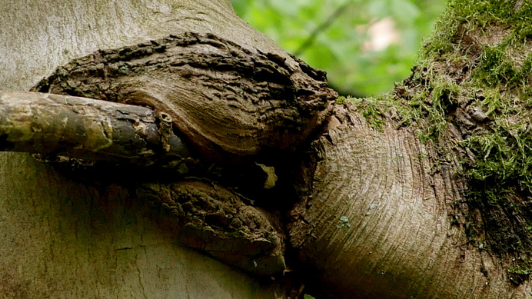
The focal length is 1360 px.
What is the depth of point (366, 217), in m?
1.262
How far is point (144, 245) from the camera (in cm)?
117.3
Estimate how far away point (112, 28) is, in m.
1.212
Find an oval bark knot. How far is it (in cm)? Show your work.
Location: (208, 92)
Opposite edges: (59, 68), (328, 113)
Size in the image = √((328 - 59)² + (113 - 68)²) = 273 px
Physical size ≈ 24.1 cm
Depth = focal length · physical size / size in the image = 1360 · 24.1 / 273 = 120.1 cm
